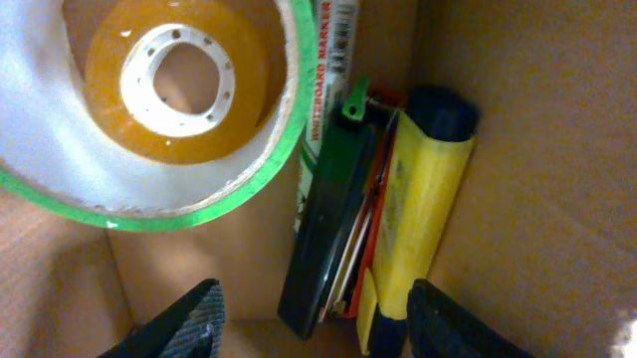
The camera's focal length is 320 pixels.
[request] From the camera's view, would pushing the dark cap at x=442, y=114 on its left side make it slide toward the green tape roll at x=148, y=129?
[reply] no
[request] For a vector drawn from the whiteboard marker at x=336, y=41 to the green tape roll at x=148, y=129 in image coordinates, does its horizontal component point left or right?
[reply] left
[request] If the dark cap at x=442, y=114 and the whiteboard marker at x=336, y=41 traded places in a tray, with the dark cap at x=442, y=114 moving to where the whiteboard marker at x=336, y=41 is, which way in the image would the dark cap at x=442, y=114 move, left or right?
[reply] left
